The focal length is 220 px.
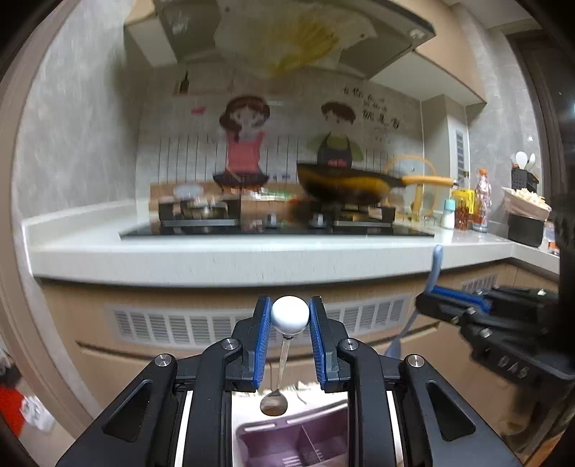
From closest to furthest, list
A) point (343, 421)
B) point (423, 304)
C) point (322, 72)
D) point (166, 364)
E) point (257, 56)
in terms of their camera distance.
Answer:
point (166, 364) < point (423, 304) < point (343, 421) < point (257, 56) < point (322, 72)

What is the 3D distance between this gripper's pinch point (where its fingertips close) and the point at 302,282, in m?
0.18

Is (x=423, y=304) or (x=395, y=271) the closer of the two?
(x=423, y=304)

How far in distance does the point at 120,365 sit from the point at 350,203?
0.68 meters

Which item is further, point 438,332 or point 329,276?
point 438,332

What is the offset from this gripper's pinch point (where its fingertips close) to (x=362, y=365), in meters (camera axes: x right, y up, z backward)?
(0.026, -0.008, 0.064)

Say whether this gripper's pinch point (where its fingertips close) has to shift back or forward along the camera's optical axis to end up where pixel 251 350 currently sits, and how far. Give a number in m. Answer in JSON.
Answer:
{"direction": "back", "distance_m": 0.053}

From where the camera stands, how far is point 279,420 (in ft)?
0.80

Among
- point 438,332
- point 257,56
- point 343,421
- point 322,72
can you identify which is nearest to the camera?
point 343,421

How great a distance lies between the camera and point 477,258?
1.322ft

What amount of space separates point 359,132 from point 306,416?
1017 millimetres

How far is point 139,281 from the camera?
259mm

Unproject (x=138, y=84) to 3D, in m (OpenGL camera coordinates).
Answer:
(-0.590, 0.625, -0.550)

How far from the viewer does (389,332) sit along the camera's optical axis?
412 mm

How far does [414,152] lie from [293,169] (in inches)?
26.28

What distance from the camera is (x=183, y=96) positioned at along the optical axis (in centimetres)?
68.2

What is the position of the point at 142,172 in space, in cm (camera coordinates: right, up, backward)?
(-59.0, 28.3, -71.8)

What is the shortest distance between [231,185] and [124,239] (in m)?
0.56

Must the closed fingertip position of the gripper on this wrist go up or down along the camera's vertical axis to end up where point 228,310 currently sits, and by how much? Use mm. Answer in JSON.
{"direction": "down", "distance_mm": 70}

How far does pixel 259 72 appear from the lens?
27.09 inches

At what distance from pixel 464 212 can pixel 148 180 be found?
1306mm

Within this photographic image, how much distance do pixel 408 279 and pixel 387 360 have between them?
0.38 metres

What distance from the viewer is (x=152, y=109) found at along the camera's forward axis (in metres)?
0.66

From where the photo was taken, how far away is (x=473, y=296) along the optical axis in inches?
4.72

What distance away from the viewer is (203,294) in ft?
1.01

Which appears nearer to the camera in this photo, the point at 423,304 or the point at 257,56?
the point at 423,304

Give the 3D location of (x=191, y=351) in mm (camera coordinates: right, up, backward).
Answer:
(-169, -189, -325)
